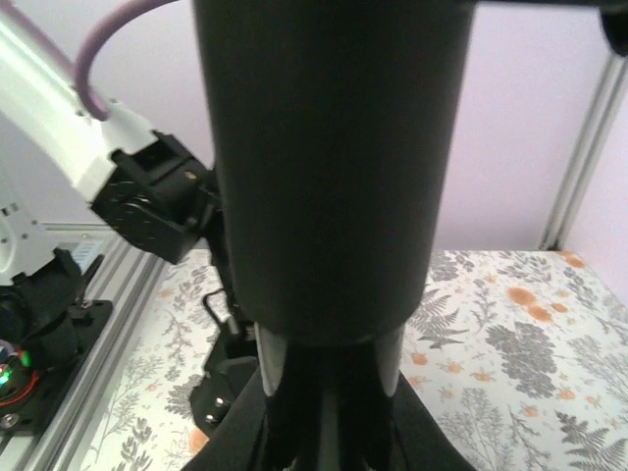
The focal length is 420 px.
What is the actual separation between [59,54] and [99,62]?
14.66 inches

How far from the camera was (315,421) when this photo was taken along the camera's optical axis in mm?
67

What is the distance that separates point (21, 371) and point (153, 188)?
13.85 inches

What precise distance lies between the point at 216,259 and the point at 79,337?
32.5 cm

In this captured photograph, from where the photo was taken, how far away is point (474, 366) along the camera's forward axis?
1.718 feet

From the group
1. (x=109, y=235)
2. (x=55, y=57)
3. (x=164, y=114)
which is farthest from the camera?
(x=109, y=235)

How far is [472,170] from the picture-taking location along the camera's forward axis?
720 millimetres

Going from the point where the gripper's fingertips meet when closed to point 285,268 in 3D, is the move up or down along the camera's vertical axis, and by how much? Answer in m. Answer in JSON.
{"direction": "up", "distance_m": 0.031}

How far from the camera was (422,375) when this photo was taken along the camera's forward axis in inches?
20.14

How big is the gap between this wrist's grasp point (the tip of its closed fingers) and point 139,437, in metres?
0.432

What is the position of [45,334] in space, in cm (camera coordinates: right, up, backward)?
(-29.7, -10.9, -46.8)

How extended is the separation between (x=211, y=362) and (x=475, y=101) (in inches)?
22.96

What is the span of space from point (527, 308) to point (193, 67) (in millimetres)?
611

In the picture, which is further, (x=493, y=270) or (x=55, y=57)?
(x=493, y=270)

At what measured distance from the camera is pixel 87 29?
603 millimetres

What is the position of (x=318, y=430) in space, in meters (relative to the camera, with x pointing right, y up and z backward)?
(0.001, -0.032, -0.068)

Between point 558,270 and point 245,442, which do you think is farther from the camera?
point 558,270

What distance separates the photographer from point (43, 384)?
0.478 meters

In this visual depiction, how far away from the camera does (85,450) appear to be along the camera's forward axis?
0.428 meters

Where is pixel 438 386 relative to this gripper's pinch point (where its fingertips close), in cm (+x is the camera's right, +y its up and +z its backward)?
(14.5, -14.6, -40.4)

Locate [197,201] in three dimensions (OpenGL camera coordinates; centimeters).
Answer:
(-8.4, 2.5, -30.9)

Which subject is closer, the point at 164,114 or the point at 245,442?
the point at 245,442

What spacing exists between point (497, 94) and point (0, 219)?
665 millimetres

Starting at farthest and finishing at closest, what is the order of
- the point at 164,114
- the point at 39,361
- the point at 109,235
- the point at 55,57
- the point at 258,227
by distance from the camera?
the point at 109,235, the point at 164,114, the point at 39,361, the point at 55,57, the point at 258,227

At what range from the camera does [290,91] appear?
0.043m

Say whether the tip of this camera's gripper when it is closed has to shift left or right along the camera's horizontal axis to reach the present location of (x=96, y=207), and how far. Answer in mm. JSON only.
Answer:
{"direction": "left", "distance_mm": 164}

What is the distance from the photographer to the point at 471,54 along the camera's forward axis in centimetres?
62.1
